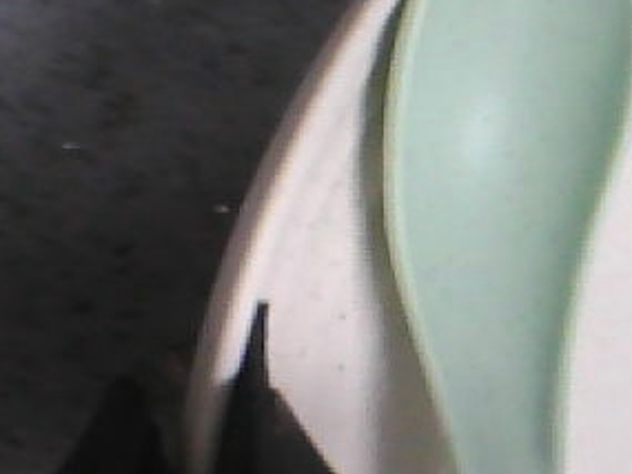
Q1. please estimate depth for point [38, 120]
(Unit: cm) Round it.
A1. ~19 centimetres

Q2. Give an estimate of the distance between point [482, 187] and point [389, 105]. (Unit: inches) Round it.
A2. ~1 inch

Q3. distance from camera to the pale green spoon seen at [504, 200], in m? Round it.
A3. ~0.17 metres

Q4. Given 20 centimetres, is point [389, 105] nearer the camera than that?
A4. Yes

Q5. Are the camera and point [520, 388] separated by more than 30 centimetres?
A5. No

